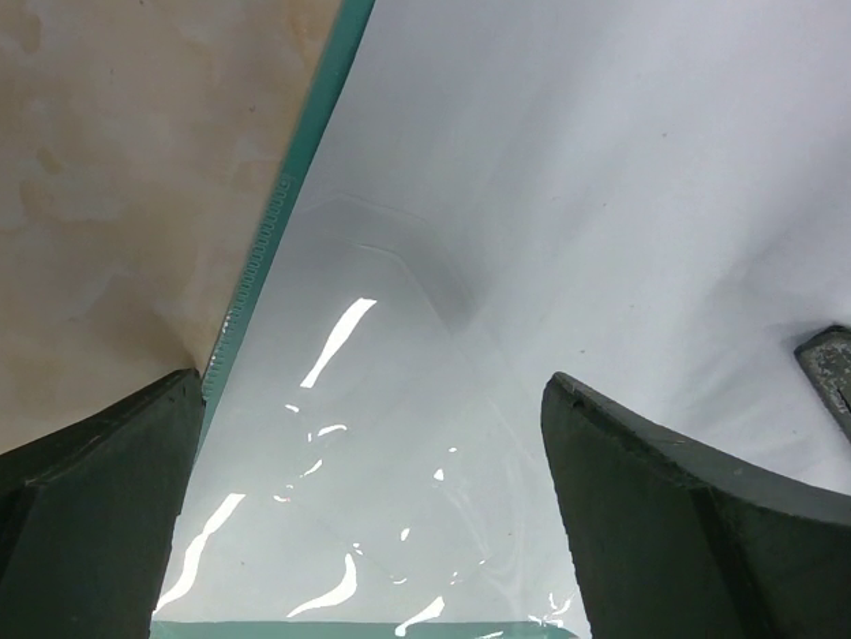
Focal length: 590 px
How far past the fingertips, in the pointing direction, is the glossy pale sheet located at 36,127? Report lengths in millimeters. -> 19
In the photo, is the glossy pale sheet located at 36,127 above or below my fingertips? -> above
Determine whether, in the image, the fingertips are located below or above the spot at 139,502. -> above
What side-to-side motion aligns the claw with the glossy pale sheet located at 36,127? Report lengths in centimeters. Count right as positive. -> -6.4
